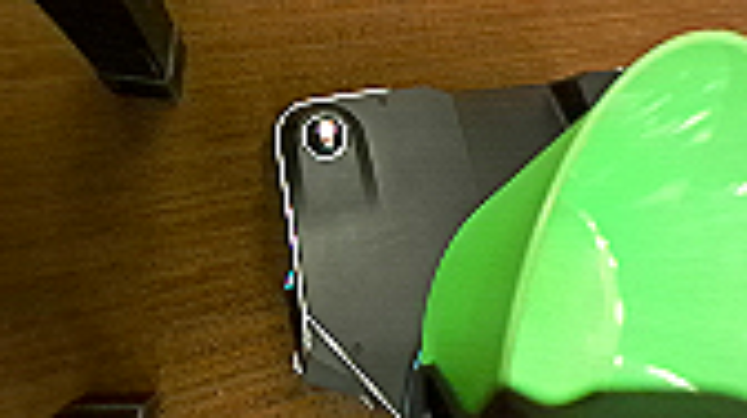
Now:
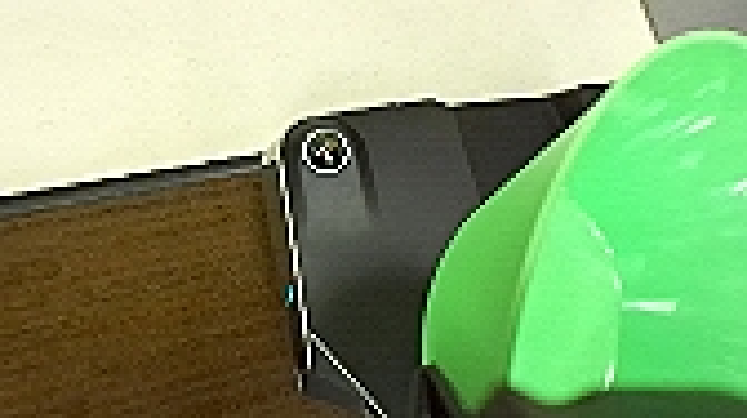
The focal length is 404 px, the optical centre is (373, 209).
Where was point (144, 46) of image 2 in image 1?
hidden
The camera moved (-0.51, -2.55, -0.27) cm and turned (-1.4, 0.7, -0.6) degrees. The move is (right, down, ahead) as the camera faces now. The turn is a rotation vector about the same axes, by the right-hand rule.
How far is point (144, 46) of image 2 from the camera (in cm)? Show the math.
In image 1: hidden, so can't triangulate
Estimated depth ~ 74.2 cm
